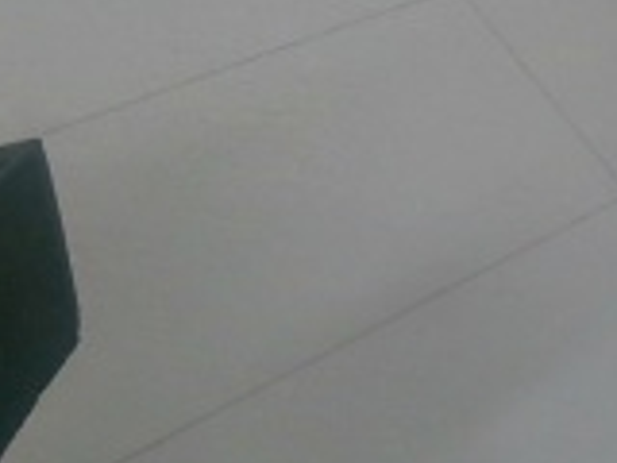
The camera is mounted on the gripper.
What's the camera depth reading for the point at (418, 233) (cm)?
From the viewpoint of this photo, the point at (418, 233) is 22.7 cm away.
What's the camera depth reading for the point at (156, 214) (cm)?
From the viewpoint of this photo, the point at (156, 214) is 22.8 cm away.
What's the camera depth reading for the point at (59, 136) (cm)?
From the viewpoint of this photo, the point at (59, 136) is 24.0 cm away.
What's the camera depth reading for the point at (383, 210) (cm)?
From the viewpoint of this photo, the point at (383, 210) is 23.0 cm away.
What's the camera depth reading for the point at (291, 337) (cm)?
From the viewpoint of this photo, the point at (291, 337) is 21.1 cm away.
